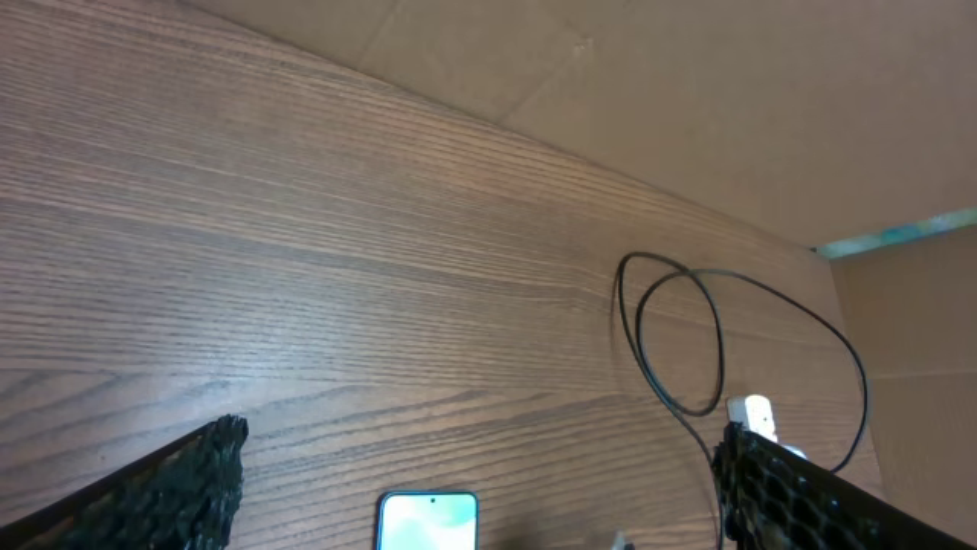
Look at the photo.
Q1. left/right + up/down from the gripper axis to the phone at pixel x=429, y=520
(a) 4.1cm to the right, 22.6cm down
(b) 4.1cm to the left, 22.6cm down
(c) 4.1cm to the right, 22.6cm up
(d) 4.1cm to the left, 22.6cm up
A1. b

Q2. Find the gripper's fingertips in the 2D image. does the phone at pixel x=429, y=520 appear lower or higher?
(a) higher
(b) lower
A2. b

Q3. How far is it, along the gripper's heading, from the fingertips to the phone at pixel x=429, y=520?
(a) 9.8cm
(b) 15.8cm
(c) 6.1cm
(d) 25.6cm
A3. b

